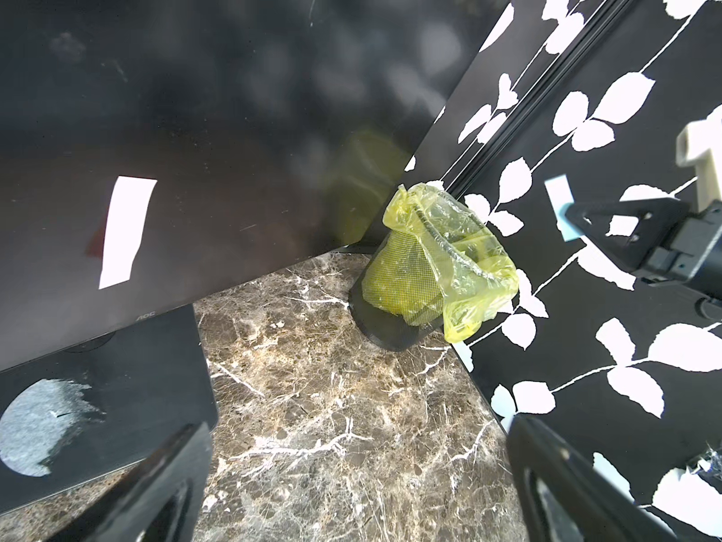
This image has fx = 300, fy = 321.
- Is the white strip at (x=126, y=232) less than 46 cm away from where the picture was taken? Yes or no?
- Yes
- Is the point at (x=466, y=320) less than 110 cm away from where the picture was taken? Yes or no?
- Yes
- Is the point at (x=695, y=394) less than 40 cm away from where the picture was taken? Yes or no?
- No
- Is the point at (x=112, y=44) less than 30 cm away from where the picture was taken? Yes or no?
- Yes
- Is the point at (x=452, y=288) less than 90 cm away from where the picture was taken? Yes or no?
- Yes
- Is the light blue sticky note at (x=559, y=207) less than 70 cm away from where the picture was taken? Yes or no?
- Yes
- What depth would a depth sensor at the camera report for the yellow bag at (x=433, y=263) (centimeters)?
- 49.7 cm.
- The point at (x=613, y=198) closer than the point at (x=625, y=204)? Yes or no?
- No
